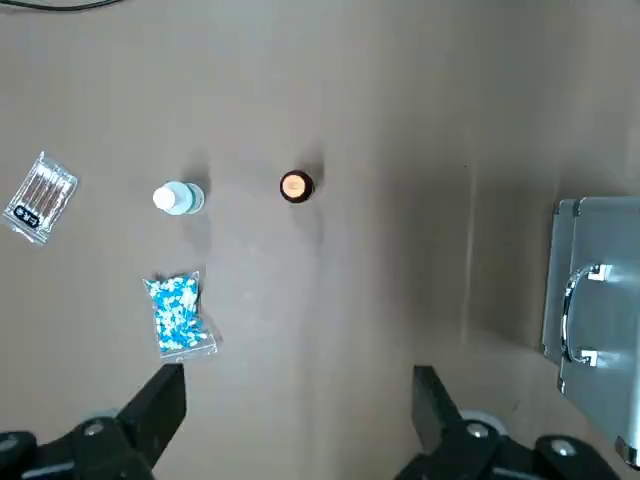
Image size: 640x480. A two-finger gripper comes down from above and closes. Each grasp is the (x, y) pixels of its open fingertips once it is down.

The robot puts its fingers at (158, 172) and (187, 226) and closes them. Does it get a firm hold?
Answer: Yes

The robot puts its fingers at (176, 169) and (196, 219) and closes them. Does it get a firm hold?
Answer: No

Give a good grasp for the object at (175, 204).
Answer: [[176, 175], [176, 220]]

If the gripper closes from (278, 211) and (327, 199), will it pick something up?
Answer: No

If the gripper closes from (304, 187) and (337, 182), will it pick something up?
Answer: No

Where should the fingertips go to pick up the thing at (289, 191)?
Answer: [[290, 206], [307, 166]]

